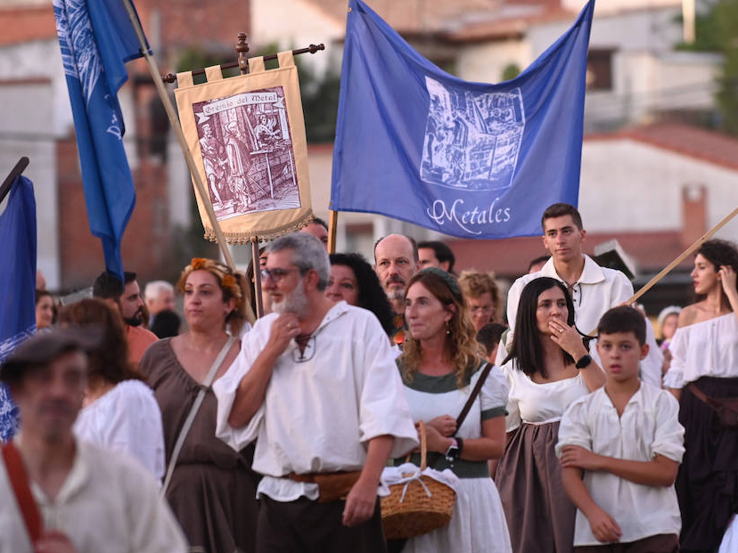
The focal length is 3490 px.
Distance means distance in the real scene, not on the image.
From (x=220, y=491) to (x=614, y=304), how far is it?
429 cm

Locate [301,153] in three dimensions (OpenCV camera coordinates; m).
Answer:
(-0.35, -0.64, 18.13)

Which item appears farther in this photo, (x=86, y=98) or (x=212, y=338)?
(x=86, y=98)

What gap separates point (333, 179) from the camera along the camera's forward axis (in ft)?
64.1

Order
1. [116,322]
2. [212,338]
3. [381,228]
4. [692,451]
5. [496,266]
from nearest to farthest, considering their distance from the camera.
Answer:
[116,322] → [212,338] → [692,451] → [381,228] → [496,266]

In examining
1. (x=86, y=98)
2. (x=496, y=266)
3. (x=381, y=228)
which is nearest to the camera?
(x=86, y=98)

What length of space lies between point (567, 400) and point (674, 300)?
3920 cm

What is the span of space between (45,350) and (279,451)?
4747 mm

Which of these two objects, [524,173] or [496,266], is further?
[496,266]

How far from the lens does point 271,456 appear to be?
13726mm

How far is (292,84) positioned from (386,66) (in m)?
2.07

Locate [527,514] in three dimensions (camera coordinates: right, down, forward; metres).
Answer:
(0.76, 1.14, 16.73)

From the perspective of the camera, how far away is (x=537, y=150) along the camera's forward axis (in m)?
20.3

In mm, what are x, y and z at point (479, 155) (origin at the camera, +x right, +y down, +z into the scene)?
(641, -700, 20157)

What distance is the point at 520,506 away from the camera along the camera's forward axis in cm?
1687

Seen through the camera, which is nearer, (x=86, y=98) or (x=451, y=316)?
(x=451, y=316)

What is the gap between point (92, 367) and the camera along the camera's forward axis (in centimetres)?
1231

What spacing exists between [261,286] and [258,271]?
61.5 inches

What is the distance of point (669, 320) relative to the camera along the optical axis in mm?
27337

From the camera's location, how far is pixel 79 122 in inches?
695

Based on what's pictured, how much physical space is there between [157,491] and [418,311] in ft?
18.7

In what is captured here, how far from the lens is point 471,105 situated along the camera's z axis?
2049 centimetres

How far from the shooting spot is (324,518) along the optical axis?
13.7m
